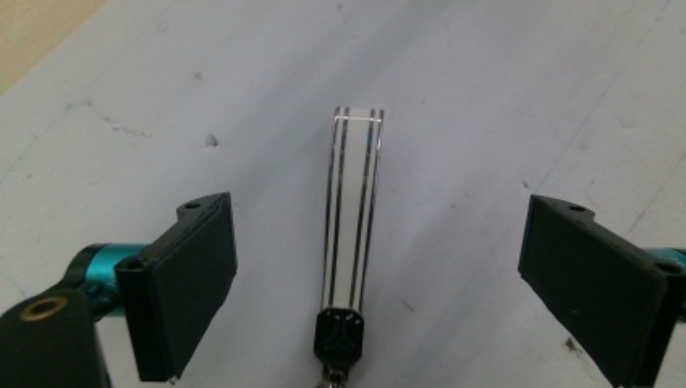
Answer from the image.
Looking through the camera, the striped strip near (353, 210) is about 0.12 m away.
In this image, the depth of the surface at (274, 196) is roughly 0.14 m.
From where the picture was taken, the surface at (470, 31) is about 0.15 m away.
The camera sees the surface at (499, 88) at a depth of 0.15 m.
Relative to the camera, the surface at (427, 222) sits at a depth of 0.13 m.
Between the surface at (406, 348) and the surface at (651, 86), the one more in the foreground is the surface at (406, 348).
